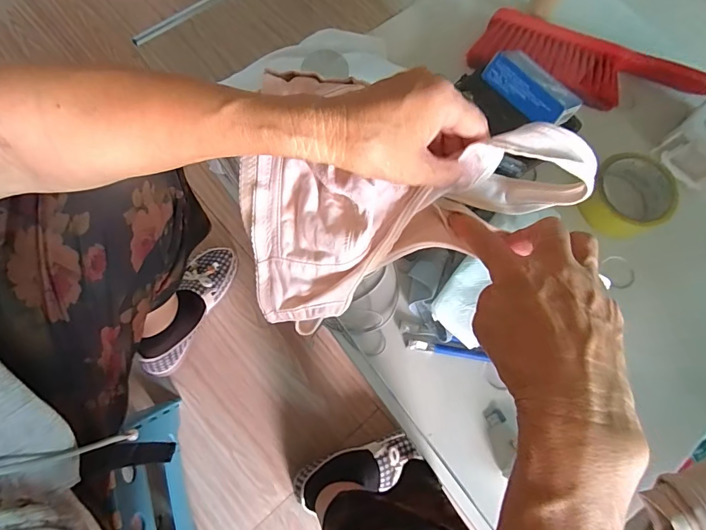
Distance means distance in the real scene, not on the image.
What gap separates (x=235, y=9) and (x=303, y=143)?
2.975ft

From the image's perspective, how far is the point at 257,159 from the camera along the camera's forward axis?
32.6 centimetres

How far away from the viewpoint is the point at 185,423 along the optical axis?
693 millimetres

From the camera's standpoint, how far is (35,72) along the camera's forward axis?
234mm

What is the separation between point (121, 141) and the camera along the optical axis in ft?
0.829

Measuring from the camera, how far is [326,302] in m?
0.299

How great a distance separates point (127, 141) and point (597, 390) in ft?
1.000

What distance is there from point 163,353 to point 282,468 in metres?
0.273

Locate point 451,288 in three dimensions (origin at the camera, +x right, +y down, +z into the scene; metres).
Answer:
(0.100, 0.024, 0.429)

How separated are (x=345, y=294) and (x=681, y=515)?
244 mm

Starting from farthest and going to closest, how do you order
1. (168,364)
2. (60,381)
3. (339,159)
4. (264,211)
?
(168,364) > (60,381) > (264,211) > (339,159)

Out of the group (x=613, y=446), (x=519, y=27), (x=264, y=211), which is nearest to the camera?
(x=613, y=446)

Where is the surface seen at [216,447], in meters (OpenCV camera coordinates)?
(-0.231, 0.306, 0.691)

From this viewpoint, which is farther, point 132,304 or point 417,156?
point 132,304

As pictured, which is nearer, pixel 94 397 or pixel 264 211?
pixel 264 211

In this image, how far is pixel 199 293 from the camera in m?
0.681

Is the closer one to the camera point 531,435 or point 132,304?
point 531,435

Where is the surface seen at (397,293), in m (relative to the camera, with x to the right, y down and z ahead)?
(0.053, 0.034, 0.502)

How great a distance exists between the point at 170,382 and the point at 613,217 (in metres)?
0.709

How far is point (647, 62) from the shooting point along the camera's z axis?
572 mm

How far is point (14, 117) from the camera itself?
0.767 feet

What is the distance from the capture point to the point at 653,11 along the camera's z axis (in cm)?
111.8

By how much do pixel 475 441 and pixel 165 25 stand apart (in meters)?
0.524
